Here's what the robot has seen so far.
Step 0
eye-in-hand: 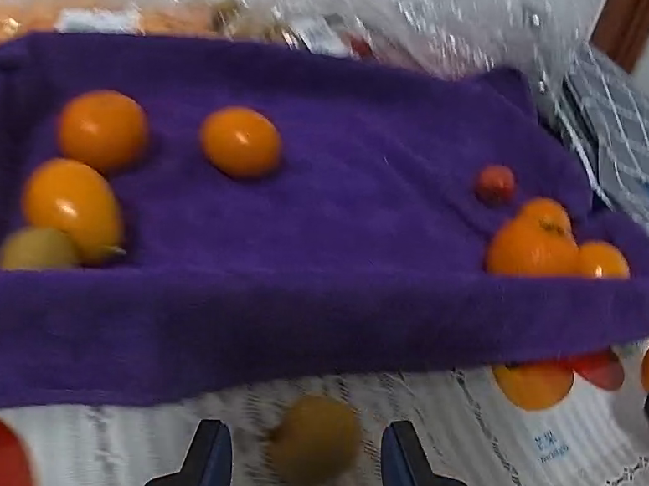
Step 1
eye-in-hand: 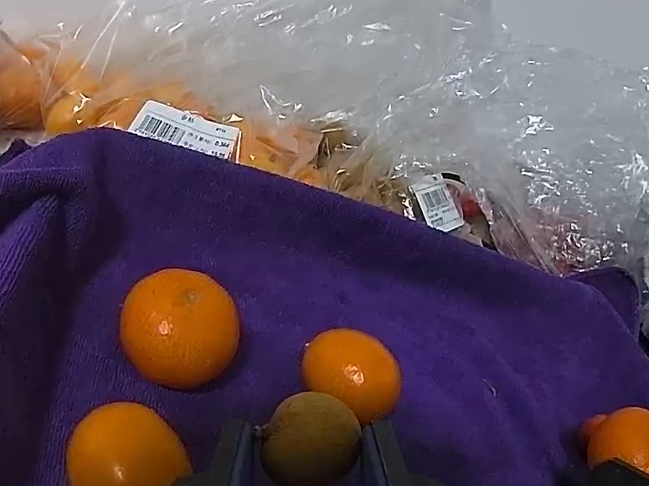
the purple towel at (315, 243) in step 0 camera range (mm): 211
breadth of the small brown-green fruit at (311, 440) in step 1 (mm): 22
